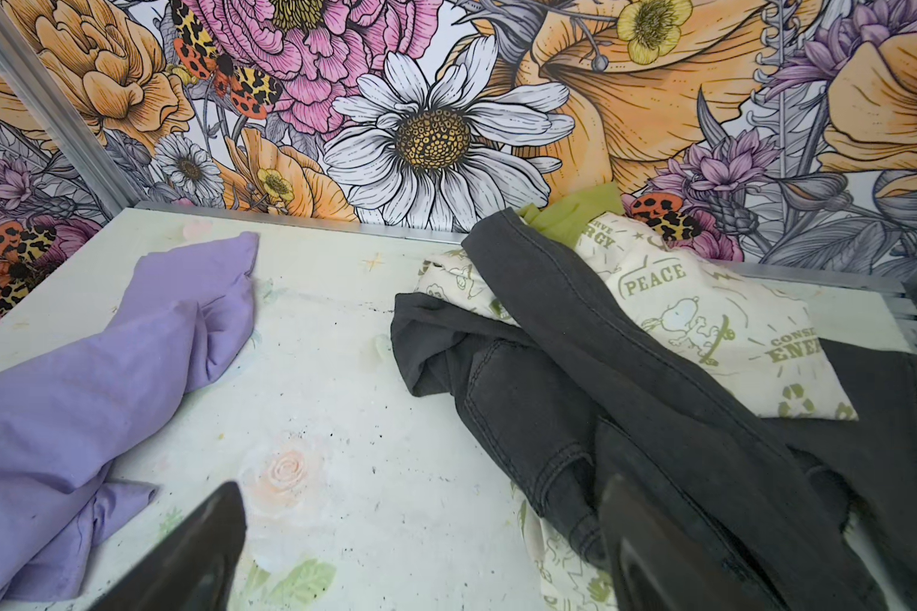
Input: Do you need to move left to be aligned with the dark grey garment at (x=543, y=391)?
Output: no
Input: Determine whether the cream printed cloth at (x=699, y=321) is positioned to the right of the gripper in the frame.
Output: yes
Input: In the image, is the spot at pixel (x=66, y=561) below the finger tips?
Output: Yes.
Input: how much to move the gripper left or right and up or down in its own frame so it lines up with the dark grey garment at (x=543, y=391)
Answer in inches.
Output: In the tool frame, pointing the fingers straight at the dark grey garment at (x=543, y=391) calls for a shift of 3.7 inches to the right and 4.7 inches down.
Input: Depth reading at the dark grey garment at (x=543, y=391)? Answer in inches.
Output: Somewhere near 11.8 inches.
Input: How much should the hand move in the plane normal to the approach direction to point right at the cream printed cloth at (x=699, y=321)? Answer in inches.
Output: You'd move 8.9 inches to the right and 3.6 inches down.
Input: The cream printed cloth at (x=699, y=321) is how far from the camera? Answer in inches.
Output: Approximately 12.8 inches.
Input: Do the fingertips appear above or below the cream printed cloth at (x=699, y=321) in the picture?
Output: The fingertips appear below the cream printed cloth at (x=699, y=321) in the picture.
